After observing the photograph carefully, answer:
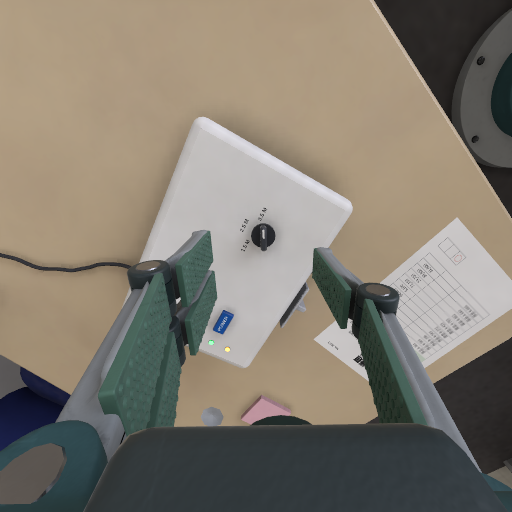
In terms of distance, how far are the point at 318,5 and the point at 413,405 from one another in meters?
0.385

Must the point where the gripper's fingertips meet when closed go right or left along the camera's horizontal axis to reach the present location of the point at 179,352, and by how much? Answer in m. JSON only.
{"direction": "left", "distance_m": 0.048}

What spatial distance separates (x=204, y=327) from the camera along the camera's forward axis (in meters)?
0.164

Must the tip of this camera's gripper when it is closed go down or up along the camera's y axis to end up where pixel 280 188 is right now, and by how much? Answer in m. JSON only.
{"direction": "up", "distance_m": 0.088}

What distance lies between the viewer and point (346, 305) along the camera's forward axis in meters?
0.130

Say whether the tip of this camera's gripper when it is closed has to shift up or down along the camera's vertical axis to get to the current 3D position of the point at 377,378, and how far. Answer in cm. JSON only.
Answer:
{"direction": "down", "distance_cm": 3.2}

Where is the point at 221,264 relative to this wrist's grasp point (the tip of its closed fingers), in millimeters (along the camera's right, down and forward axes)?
(-48, -4, 116)

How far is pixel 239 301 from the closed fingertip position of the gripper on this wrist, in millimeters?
144

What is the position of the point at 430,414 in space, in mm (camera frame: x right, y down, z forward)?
(46, 42, 63)

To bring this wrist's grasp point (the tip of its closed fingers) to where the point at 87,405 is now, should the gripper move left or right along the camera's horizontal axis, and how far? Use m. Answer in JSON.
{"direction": "left", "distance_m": 0.046}

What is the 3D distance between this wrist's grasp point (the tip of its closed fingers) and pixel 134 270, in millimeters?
88

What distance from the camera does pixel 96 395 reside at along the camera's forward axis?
5.8cm

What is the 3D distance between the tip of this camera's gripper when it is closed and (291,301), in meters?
0.152

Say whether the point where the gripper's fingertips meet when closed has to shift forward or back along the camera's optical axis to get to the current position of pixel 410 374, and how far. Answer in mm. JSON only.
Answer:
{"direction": "back", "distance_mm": 100}

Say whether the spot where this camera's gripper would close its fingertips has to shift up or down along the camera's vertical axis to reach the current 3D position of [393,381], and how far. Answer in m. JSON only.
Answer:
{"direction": "down", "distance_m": 0.025}

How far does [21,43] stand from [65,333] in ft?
1.395

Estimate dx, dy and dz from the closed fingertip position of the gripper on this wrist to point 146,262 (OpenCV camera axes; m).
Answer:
(-0.062, -0.011, -0.053)

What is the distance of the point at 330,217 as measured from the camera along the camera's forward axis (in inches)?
10.64

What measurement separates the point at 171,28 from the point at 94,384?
373mm

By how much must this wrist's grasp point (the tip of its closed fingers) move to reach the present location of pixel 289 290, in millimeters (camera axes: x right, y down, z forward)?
(37, 29, 128)
